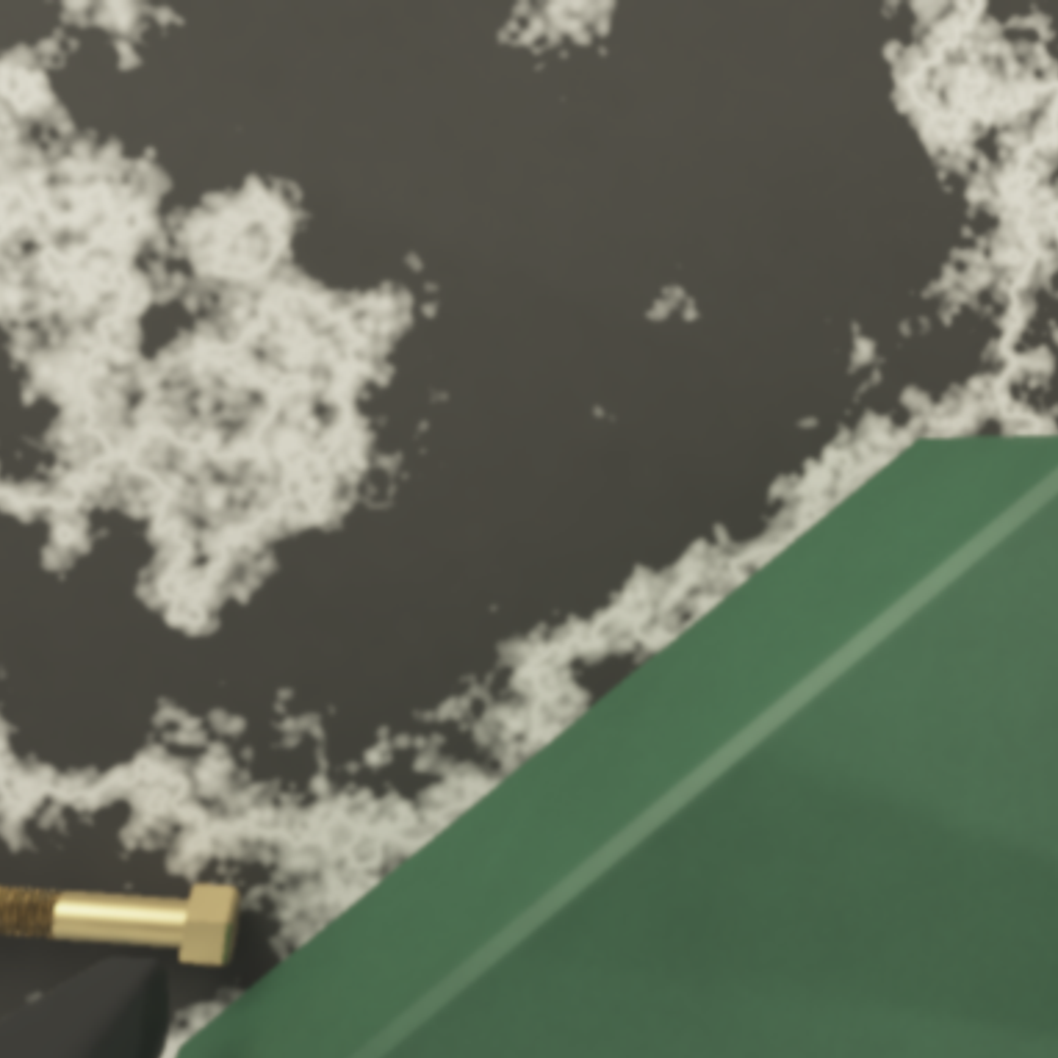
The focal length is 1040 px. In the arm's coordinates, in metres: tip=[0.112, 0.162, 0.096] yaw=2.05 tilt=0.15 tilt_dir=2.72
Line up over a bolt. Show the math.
Bolt: at (59, 915)
Going straight down, the gripper lands at: (669, 889)
Error right in the picture ≈ -0.068 m
Error up in the picture ≈ 0.002 m
Picture right, in the arm's axes = (cos(yaw), sin(yaw)) = (cos(2.05), sin(2.05)) = (-0.461, 0.887)
Picture up, in the arm's axes = (-sin(yaw), cos(yaw)) = (-0.887, -0.461)
Move = error right × picture right + error up × picture up = -0.068 × (-0.461, 0.887) + 0.002 × (-0.887, -0.461) = (0.030, -0.061) m
Target = tip + move = (0.112, 0.162) + (0.030, -0.061) = (0.142, 0.101) m
Length of the move = √(0.030² + (-0.061)²) = 0.068 m
Lined up before moving (within 0.02 m)? 0.068 ≥ 0.02, so no
